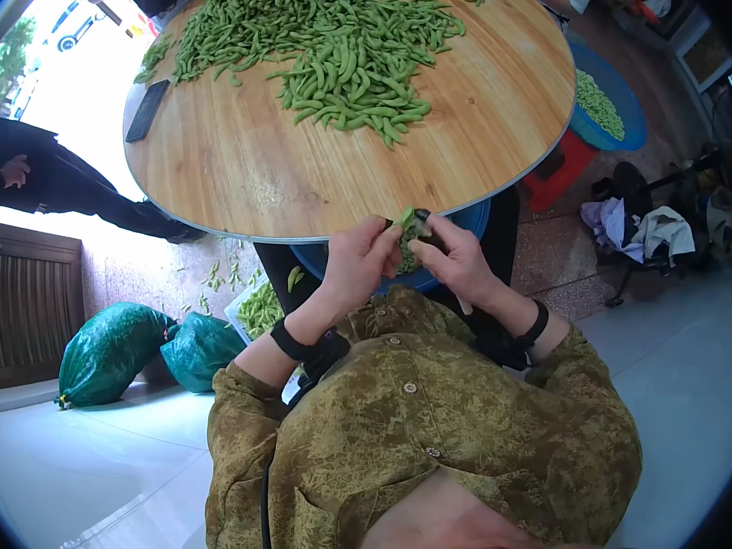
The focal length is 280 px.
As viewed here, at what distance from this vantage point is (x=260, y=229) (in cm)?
38.1

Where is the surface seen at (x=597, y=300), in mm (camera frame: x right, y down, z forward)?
(1174, 141, 1061)

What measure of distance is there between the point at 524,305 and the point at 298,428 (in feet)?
0.963

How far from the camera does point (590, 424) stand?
0.163 metres

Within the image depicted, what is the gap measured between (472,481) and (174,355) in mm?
1231

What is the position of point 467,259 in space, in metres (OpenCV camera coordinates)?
(0.111, -0.016, 0.292)

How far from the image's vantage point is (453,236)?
0.301 m

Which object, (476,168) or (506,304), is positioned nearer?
(506,304)

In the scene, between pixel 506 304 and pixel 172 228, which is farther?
pixel 172 228

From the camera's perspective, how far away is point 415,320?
16.19 inches

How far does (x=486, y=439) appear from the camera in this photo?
180mm

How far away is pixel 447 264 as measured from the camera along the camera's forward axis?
0.300m

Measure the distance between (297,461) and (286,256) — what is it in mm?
419

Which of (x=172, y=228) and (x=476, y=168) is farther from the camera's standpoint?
(x=172, y=228)

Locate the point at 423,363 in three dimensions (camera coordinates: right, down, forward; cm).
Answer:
(5.9, 9.1, 27.3)

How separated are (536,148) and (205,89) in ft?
2.044

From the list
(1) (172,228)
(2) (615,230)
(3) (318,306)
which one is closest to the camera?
(3) (318,306)

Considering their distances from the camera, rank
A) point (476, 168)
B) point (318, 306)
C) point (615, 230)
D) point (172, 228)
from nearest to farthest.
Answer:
point (318, 306)
point (476, 168)
point (615, 230)
point (172, 228)

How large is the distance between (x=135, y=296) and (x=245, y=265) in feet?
2.747

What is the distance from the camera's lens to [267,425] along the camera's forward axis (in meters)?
0.257

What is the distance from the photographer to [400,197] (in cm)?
37.1

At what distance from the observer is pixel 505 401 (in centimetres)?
20.7

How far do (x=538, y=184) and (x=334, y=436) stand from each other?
122.7 cm
